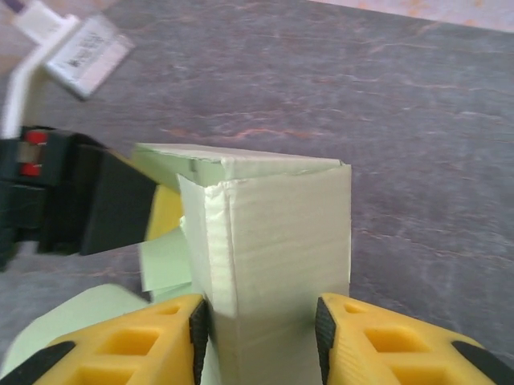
Operator: In the hand cam, gripper up or down to aim squarely at the paper box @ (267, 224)?
Robot: Up.
